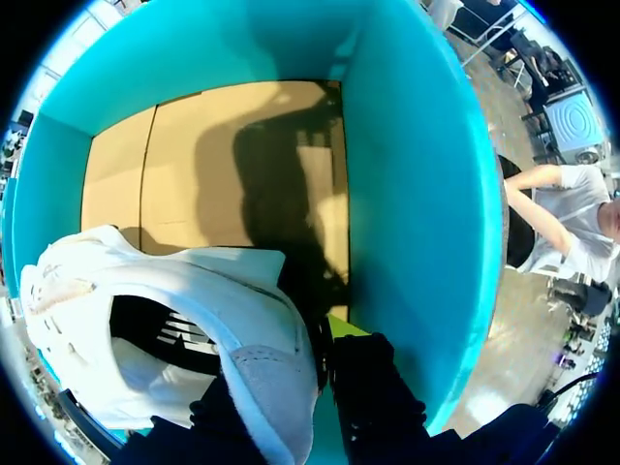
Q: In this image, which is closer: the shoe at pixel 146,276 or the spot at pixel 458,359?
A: The spot at pixel 458,359.
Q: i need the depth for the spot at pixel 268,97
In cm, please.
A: Approx. 16 centimeters.
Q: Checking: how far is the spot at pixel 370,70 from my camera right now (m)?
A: Approx. 0.09 meters.
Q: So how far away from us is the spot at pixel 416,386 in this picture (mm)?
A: Approx. 65 millimeters.
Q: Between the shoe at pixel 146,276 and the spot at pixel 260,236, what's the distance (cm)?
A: Approx. 10 centimeters.
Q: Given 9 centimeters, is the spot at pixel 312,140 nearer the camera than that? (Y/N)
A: N.
